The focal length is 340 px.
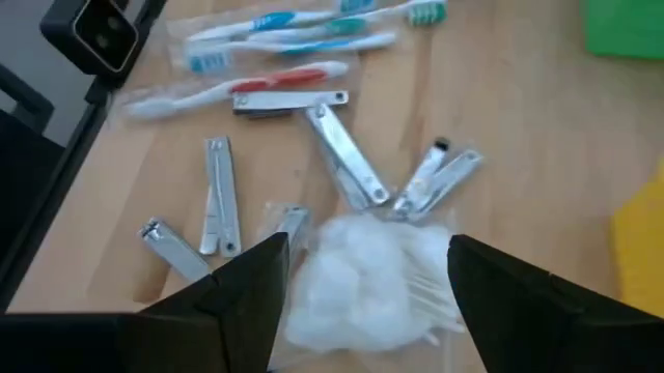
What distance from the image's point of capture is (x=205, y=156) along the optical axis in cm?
22.0

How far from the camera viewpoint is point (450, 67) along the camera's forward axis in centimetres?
24.7

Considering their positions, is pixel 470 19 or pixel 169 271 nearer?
pixel 169 271

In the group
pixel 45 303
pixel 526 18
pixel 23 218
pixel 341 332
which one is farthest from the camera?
pixel 526 18

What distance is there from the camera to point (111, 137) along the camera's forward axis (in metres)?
0.239

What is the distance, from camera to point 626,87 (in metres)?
0.232

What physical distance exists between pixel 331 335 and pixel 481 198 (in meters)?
0.123

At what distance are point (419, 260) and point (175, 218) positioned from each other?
0.499 feet

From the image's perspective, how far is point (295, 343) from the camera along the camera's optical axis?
17.1 cm

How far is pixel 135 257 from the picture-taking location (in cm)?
20.7

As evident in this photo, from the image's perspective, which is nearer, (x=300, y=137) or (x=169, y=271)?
(x=169, y=271)

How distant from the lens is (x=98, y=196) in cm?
22.3

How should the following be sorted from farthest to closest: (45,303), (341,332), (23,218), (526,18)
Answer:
(526,18)
(23,218)
(45,303)
(341,332)

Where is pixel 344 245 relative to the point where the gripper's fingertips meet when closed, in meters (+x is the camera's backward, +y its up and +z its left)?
(-0.064, -0.010, 0.004)

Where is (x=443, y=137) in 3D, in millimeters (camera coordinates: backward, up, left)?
(-227, 35, -74)

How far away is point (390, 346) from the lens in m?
0.168

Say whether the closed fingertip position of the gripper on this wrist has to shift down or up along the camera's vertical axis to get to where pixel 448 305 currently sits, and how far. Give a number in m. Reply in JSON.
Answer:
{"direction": "down", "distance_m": 0.043}

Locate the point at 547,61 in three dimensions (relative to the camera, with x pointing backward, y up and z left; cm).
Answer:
(-24.4, 9.3, -15.6)

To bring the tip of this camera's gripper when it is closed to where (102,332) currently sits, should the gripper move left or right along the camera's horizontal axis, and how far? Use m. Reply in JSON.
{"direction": "left", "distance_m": 0.035}

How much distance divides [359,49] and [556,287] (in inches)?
8.92

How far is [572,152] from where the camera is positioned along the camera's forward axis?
0.217m

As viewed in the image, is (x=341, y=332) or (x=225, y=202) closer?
(x=341, y=332)

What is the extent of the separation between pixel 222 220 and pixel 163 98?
10.5cm

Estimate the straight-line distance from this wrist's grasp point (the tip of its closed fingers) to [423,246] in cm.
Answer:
8.2

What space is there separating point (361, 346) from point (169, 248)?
12.3 centimetres

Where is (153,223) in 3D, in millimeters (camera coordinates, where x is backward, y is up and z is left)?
(-203, -20, 109)

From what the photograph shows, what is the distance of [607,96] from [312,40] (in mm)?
212
